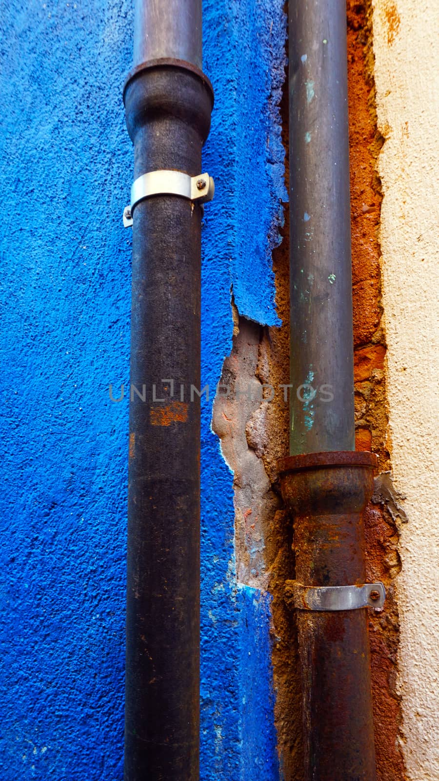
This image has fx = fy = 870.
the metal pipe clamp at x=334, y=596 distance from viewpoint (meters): 1.31
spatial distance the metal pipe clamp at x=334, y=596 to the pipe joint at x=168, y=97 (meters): 0.80
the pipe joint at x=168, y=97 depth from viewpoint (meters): 1.33
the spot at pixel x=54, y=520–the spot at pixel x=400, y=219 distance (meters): 0.81
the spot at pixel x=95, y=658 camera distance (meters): 1.46
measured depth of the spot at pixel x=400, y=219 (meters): 1.51
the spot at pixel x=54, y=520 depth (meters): 1.57
